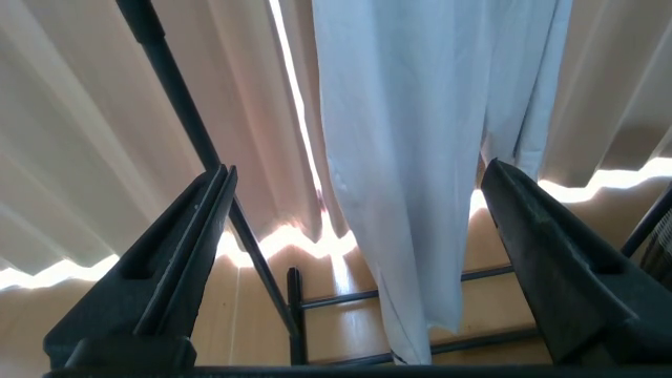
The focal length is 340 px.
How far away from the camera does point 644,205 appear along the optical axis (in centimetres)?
94.9

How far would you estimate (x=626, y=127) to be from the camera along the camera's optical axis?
863 millimetres

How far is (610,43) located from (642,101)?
210mm

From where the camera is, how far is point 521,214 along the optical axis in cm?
12.5

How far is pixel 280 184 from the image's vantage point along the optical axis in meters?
0.900

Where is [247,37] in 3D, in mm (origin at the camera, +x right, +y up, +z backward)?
(-155, 273, -625)

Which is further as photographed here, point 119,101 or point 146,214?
point 146,214

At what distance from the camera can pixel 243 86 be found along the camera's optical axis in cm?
71.2

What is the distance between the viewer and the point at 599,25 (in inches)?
26.68

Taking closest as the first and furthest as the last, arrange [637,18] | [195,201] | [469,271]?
1. [195,201]
2. [637,18]
3. [469,271]

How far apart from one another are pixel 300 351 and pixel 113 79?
27.63 inches

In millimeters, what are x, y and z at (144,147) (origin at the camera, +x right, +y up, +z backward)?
(-422, 87, -766)

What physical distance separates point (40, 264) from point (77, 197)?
387 mm

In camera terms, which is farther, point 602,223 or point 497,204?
point 602,223

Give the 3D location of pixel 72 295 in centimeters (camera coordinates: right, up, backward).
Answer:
(-78.9, -33.5, -103.0)

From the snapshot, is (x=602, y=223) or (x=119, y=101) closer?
(x=119, y=101)

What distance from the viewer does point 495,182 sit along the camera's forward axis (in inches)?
5.83

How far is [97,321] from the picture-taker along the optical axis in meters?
0.086

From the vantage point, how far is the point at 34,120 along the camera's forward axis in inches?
27.47

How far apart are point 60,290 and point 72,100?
0.702 metres

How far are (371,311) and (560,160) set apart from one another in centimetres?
66.5

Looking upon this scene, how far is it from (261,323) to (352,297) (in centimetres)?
24.4

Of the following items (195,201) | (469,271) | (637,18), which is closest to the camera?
(195,201)
